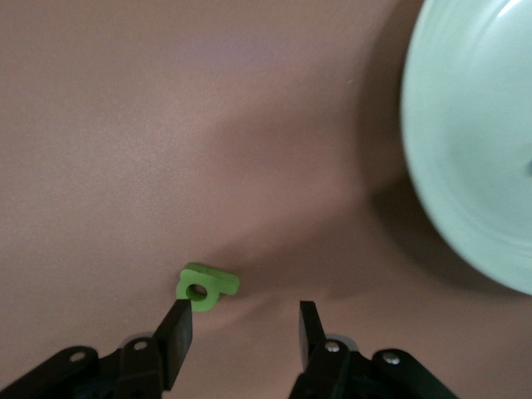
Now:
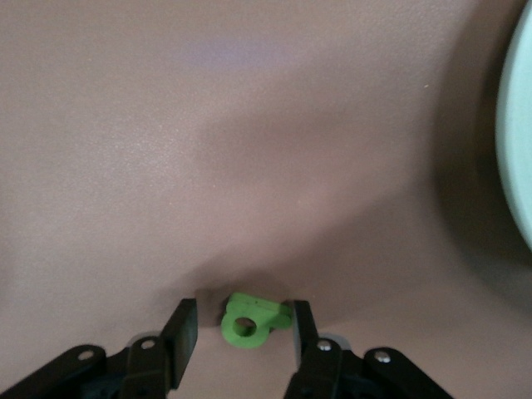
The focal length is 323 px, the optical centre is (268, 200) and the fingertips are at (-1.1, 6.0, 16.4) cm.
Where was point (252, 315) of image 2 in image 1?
[203, 282]
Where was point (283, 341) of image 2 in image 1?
[233, 306]
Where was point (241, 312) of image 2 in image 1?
[193, 279]
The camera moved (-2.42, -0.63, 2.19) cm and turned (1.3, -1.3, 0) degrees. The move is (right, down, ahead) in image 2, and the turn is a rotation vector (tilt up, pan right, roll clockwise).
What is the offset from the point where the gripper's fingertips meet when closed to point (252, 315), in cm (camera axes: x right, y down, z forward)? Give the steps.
Same point in image 1: (203, 282)
Lens distortion: small
Without the rotation = (203, 282) rotated by (-1.3, 1.3, 0) degrees = (210, 289)
Disparity in x = 210 − 252 = -42 px
Pixels from centre = 210 − 268 = -58 px
Depth = (focal length × move right − pixels from centre × move ahead) / disparity = (323 × (-2.42) − (-58) × 2.19) / (-42) = (-781.66 − (-127.02)) / (-42) = -654.64 / (-42) = 15.6 cm
Right of the camera = (x − centre x) × depth / focal length = (252 − 268) × 15.6 / 323 = -0.8 cm
Down from the camera = (y − centre y) × depth / focal length = (315 − 200) × 15.6 / 323 = 5.6 cm
Offset = (right, down, depth) − fingertips = (-0.8, 5.6, 15.6) − (-1.1, 6.0, 16.4) = (0.3, -0.4, -0.8) cm
Between the fingers? yes
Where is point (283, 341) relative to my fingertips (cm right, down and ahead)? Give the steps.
Same point in image 1: (233, 306)
Lens distortion: small
Without the rotation = (233, 306) rotated by (-1.3, 1.3, 0) degrees = (240, 314)
Disparity in x = 240 − 283 = -43 px
Pixels from centre = 240 − 268 = -28 px
Depth = (focal length × move right − pixels from centre × move ahead) / disparity = (323 × (-2.42) − (-28) × 2.19) / (-43) = (-781.66 − (-61.32)) / (-43) = -720.34 / (-43) = 16.8 cm
Right of the camera = (x − centre x) × depth / focal length = (283 − 268) × 16.8 / 323 = 0.8 cm
Down from the camera = (y − centre y) × depth / focal length = (341 − 200) × 16.8 / 323 = 7.3 cm
Offset = (right, down, depth) − fingertips = (0.8, 7.3, 16.8) − (-1.1, 6.0, 16.4) = (1.9, 1.3, 0.4) cm
Between the fingers? maybe
